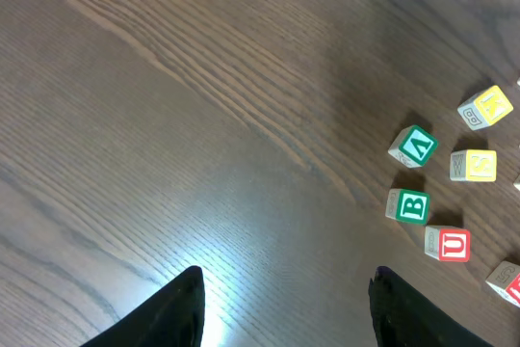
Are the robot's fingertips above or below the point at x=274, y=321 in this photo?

The robot's fingertips appear above the point at x=274, y=321 in the photo.

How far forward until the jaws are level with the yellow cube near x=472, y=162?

20.6 centimeters from the fingertips.

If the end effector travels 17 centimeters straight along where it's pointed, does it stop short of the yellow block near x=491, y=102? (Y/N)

Y.

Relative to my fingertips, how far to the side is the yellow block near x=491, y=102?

Roughly 20.2 centimeters right.

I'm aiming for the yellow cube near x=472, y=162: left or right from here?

Right!

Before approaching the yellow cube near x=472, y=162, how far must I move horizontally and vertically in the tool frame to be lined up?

Go 18.2 centimeters right and 5.0 centimeters down.

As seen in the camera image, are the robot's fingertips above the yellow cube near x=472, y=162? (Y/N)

N.

